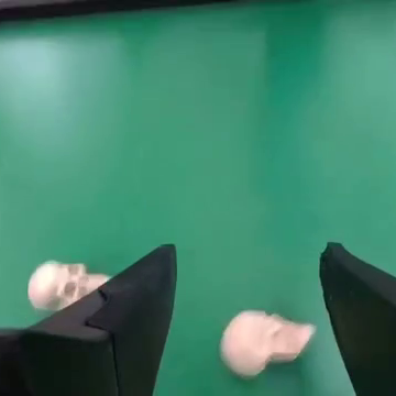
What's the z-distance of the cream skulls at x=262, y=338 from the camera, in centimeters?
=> 13.1 cm
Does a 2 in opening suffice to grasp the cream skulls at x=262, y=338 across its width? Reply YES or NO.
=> YES
